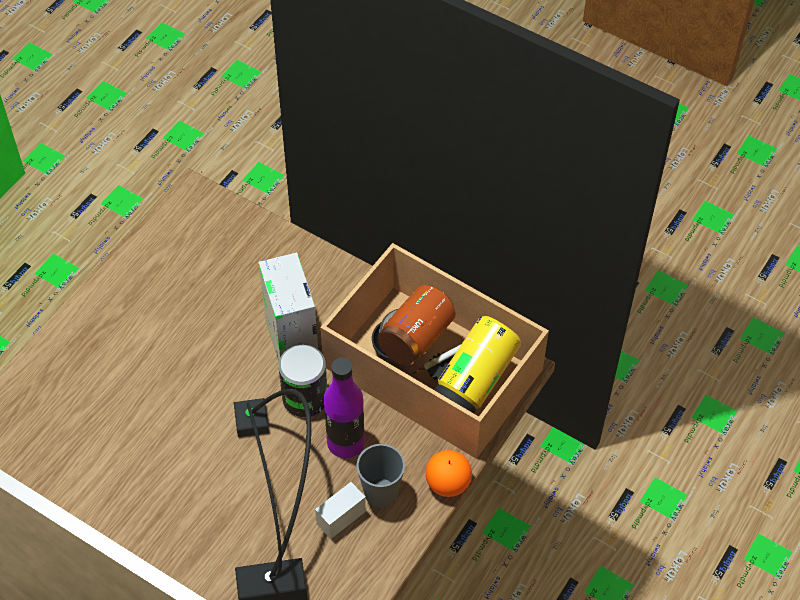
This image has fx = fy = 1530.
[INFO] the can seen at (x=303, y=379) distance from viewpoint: 2.38 m
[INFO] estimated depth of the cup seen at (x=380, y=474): 2.39 m
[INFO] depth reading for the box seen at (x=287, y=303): 2.38 m
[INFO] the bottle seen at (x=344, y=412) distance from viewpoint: 2.31 m
